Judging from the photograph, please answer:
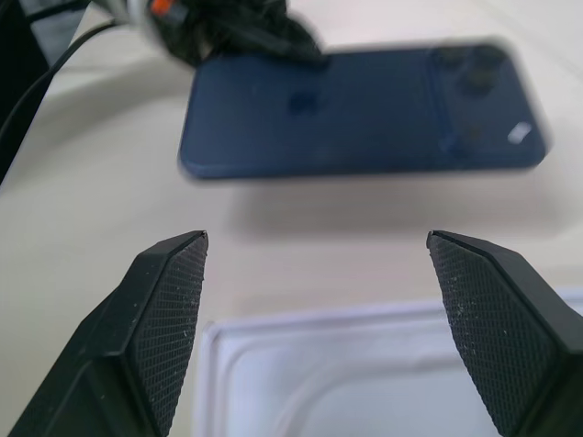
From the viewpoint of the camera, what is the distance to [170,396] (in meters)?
0.069

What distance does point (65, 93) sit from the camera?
0.303 m

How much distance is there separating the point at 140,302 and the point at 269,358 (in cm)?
10.6

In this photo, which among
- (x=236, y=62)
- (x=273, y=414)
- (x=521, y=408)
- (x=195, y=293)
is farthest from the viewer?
(x=236, y=62)

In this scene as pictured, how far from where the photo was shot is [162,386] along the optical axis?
6.6 centimetres

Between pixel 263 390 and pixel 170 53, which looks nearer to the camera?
pixel 263 390

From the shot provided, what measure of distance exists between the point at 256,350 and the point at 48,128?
9.84 inches

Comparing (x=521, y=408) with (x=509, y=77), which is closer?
(x=521, y=408)

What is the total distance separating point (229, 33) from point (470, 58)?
0.126 m

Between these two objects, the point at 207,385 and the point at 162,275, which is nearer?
the point at 162,275

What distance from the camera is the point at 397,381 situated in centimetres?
14.5

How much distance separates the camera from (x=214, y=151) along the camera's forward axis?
0.542 feet

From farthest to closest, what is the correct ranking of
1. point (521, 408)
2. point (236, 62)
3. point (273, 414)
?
point (236, 62) > point (273, 414) > point (521, 408)

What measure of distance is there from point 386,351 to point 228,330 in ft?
0.232

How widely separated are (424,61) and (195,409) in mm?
196

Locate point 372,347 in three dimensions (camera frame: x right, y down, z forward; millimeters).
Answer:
(34, 55, 154)

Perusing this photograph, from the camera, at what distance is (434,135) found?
0.530ft

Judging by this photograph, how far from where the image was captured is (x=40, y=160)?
0.260 m

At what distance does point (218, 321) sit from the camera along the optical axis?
0.551 feet

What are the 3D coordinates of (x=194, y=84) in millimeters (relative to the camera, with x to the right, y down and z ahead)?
(-50, -69, 185)

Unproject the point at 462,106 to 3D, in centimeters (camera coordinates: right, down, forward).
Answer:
(8.0, -5.3, 16.9)

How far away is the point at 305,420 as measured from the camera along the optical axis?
0.463 ft

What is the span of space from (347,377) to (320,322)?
0.026 metres
